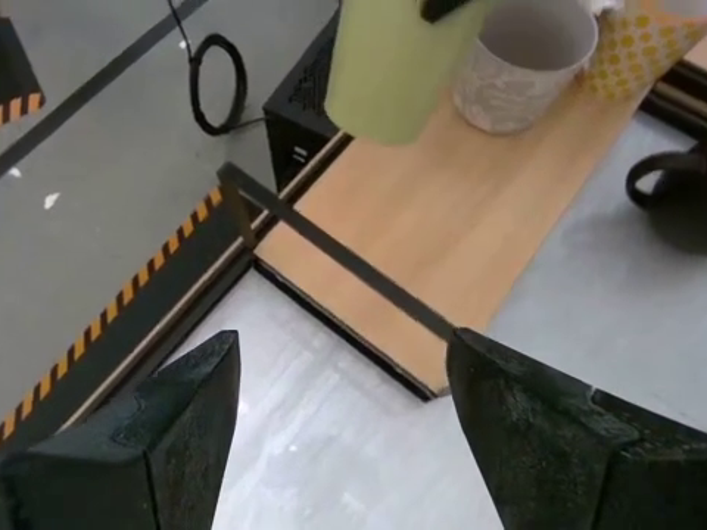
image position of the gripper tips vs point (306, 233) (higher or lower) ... lower
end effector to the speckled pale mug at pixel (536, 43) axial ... 36.7cm
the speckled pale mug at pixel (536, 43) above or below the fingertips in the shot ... above
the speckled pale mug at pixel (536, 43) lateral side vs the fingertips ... right
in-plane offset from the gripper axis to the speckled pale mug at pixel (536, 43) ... right: 19.6cm, up: 10.1cm
